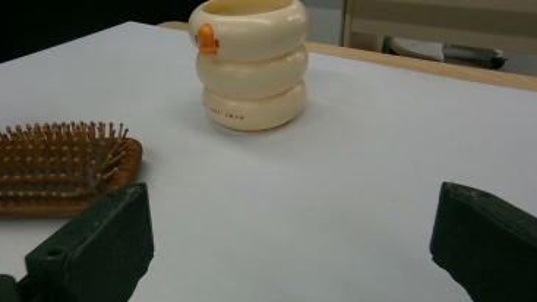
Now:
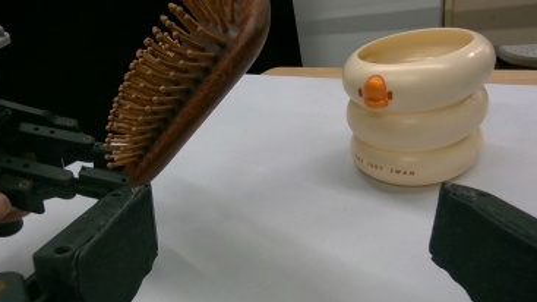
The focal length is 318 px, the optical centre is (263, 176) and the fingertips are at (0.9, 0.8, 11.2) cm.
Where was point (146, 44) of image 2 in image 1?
out of view
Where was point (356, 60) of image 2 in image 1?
[198, 11]
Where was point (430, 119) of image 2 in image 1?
[257, 70]
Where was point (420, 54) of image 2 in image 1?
[252, 11]
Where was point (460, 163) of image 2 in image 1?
[281, 112]
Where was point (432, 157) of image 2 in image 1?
[258, 105]
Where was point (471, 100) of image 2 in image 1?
[293, 58]
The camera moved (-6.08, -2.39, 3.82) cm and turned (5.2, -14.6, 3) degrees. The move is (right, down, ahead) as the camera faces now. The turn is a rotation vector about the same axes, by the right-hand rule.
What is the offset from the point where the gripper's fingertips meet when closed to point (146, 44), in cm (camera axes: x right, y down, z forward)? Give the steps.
Same point in image 1: out of view, so can't triangulate
Depth ≈ 16.4 cm
Right of the camera = (x - centre x) × depth / focal length = (146 - 263) × 16.4 / 318 = -6.0 cm
Down from the camera = (y - centre y) × depth / focal length = (44 - 176) × 16.4 / 318 = -6.8 cm
Offset = (right, down, depth) - fingertips = (-6.0, -6.8, 16.4) - (0.9, 0.8, 11.2) = (-6.9, -7.6, 5.2) cm
Between the fingers? no
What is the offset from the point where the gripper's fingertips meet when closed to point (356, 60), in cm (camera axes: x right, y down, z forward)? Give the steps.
Same point in image 1: (198, 11)
Lens distortion: small
Corrected for the turn = (198, 11) rotated by (-5.2, 14.6, -3) degrees = (274, 50)
Shift in x = 274 - 356 = -82 px
Pixels from centre = 274 - 263 = 11 px
Depth = (focal length × move right - pixels from centre × move ahead) / shift = (318 × (-6.08) - 11 × 3.82) / (-82) = (-1933.44 - 42.02) / (-82) = -1975.46 / (-82) = 24.1 cm
Right of the camera = (x - centre x) × depth / focal length = (356 - 263) × 24.1 / 318 = 7.0 cm
Down from the camera = (y - centre y) × depth / focal length = (60 - 176) × 24.1 / 318 = -8.8 cm
Offset = (right, down, depth) - fingertips = (7.0, -8.8, 24.1) - (0.9, 0.8, 11.2) = (6.1, -9.6, 12.9) cm
Between the fingers? no
